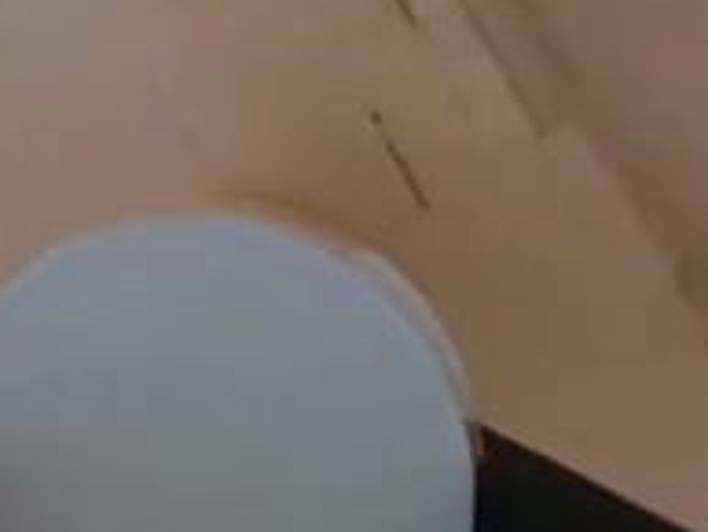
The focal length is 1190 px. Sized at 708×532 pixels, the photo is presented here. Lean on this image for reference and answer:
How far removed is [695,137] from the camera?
0.530 ft

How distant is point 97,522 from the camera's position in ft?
0.316

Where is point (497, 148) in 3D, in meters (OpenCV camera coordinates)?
(0.017, -0.015, 0.162)

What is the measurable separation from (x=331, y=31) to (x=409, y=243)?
3.0 centimetres

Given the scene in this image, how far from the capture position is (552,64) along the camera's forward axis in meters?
0.161

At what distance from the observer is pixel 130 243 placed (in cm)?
9.5

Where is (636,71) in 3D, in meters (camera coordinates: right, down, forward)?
(0.034, -0.024, 0.161)

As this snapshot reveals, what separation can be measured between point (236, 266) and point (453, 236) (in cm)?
7.2

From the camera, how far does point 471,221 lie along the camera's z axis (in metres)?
0.162

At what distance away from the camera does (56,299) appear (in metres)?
0.095

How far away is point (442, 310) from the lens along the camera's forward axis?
0.164m

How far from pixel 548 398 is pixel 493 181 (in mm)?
29

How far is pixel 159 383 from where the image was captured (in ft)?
0.312

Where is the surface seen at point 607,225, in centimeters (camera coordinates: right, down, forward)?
(3.1, -0.5, 16.3)

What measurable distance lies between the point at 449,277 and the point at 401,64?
0.094 ft

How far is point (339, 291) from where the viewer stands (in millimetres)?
94
